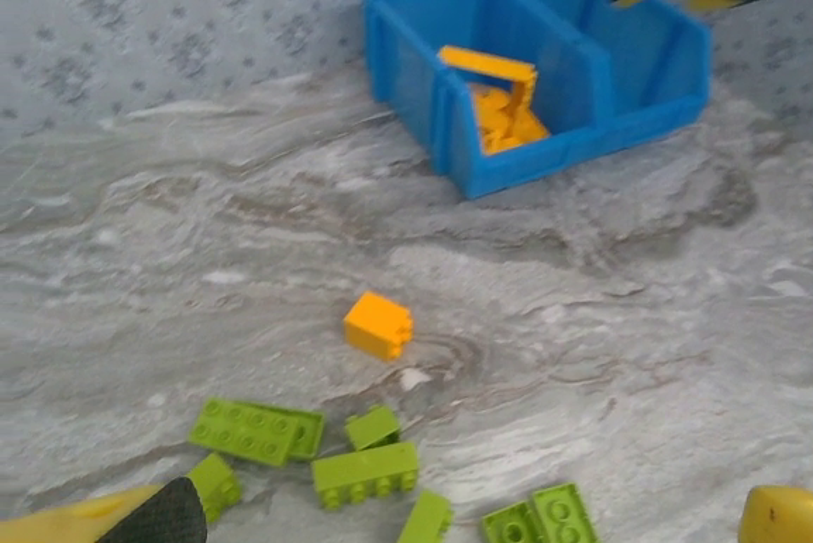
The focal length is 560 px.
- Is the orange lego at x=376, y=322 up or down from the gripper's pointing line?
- down
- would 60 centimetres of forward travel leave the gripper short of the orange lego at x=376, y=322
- nope
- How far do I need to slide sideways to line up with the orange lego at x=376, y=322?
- 6.4 centimetres left
